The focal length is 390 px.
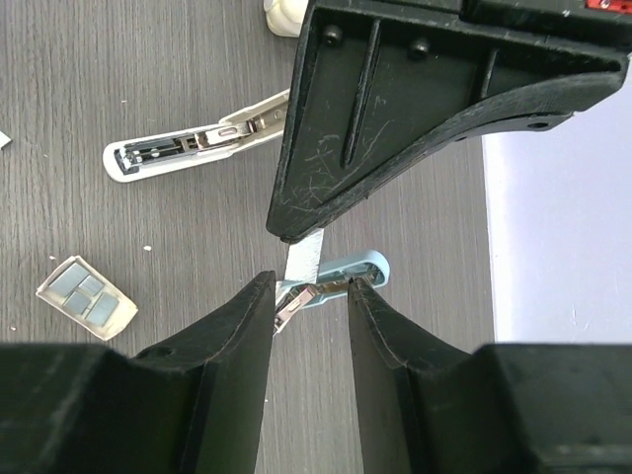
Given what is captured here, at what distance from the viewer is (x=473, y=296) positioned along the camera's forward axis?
57.3cm

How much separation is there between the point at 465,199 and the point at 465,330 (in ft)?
0.627

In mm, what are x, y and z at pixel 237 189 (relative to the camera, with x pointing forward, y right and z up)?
(349, -72, 43)

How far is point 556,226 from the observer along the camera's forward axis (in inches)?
22.38

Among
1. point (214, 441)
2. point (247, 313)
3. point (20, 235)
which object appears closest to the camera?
point (214, 441)

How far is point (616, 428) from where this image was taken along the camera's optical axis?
0.098 ft

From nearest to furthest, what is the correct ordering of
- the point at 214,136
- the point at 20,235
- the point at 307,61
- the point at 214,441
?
1. the point at 214,441
2. the point at 307,61
3. the point at 20,235
4. the point at 214,136

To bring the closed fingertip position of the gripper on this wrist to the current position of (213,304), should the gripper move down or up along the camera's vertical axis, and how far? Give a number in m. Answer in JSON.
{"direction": "down", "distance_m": 0.040}

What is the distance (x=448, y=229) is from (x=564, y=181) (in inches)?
7.50

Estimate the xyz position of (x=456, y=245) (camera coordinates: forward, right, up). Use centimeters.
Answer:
(55.4, 20.0, -1.3)

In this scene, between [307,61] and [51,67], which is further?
[51,67]

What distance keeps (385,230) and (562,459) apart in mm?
442

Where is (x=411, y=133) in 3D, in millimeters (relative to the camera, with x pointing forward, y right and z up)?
(133, 32, 35)

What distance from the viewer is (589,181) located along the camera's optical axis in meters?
0.537

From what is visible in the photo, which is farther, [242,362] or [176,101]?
[176,101]

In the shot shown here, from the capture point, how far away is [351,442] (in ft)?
1.348

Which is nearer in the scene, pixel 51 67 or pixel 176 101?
pixel 51 67

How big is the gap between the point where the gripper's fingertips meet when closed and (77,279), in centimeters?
19.9

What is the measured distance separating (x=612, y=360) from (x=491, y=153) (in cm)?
66.6

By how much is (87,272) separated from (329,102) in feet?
0.731

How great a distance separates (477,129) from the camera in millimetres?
148

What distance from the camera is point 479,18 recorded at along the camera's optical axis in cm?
11.5

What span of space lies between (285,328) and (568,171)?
47.2 centimetres

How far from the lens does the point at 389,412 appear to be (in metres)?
0.065

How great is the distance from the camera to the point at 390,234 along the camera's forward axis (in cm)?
46.9

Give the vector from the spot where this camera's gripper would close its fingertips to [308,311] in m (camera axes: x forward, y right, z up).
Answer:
(0.239, -0.006, -0.057)

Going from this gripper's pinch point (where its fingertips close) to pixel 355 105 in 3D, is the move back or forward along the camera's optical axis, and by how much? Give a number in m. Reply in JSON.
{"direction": "back", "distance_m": 0.019}
